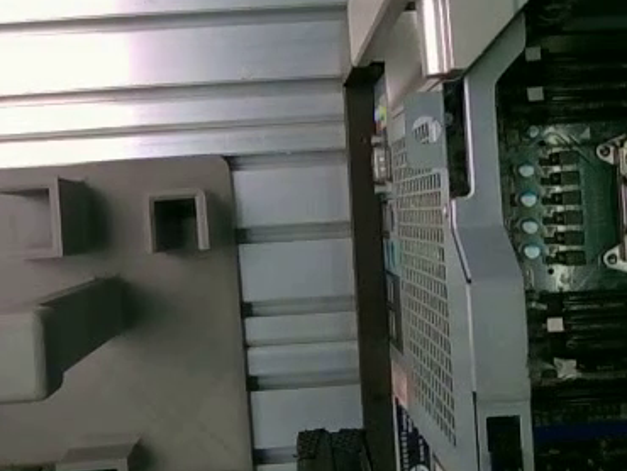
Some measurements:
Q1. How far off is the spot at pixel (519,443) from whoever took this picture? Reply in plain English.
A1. The camera is 20.0 cm from the spot at pixel (519,443).

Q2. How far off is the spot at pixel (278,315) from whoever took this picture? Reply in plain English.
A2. The camera is 36.5 cm from the spot at pixel (278,315).

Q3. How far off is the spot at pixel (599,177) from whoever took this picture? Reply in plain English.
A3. The camera is 35.2 cm from the spot at pixel (599,177).

